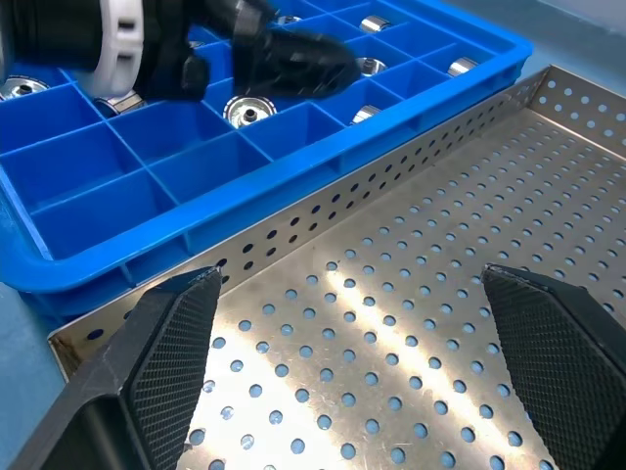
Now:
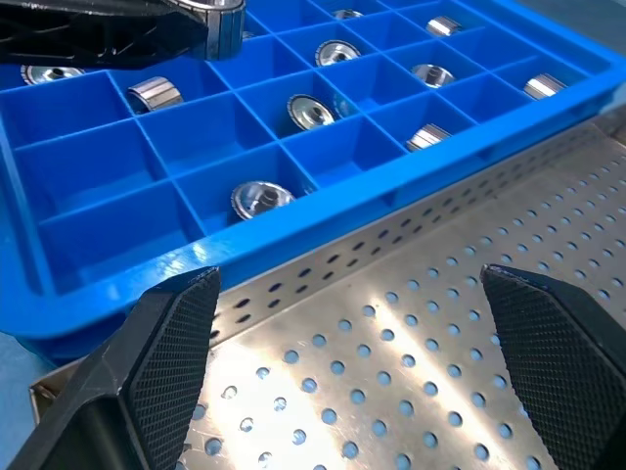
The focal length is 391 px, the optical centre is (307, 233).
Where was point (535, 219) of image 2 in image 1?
[467, 179]
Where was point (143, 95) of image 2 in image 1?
[110, 102]
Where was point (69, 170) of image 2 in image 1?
[50, 172]
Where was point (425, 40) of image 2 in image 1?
[359, 36]
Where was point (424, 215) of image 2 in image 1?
[369, 181]
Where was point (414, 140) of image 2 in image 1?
[354, 119]
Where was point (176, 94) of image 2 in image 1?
[139, 99]
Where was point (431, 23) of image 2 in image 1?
[364, 22]
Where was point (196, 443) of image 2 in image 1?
hidden
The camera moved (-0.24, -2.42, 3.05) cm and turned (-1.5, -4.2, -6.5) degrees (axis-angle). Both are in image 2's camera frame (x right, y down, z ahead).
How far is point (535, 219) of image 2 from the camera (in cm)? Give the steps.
Match in image 1: (467, 179)
Lens distortion: small
Without the rotation = (467, 179) rotated by (1.5, 4.2, 6.5) degrees = (508, 187)
Shift in y = 187 - 219 = -32 px
Pixels from centre = 187 - 233 = -46 px
Depth = (focal length × move down - pixels from centre × move ahead) / shift = (391 × (-2.42) - (-46) × 3.05) / (-32) = (-946.22 - (-140.3)) / (-32) = -805.92 / (-32) = 25.2 cm
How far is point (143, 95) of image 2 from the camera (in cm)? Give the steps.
Match in image 1: (110, 102)
Lens distortion: small
Without the rotation = (110, 102) rotated by (1.5, 4.2, 6.5) degrees = (159, 75)
Shift in y = 75 - 95 = -20 px
Pixels from centre = 75 - 233 = -158 px
Depth = (focal length × move down - pixels from centre × move ahead) / shift = (391 × (-2.42) - (-158) × 3.05) / (-20) = (-946.22 - (-481.9)) / (-20) = -464.32 / (-20) = 23.2 cm
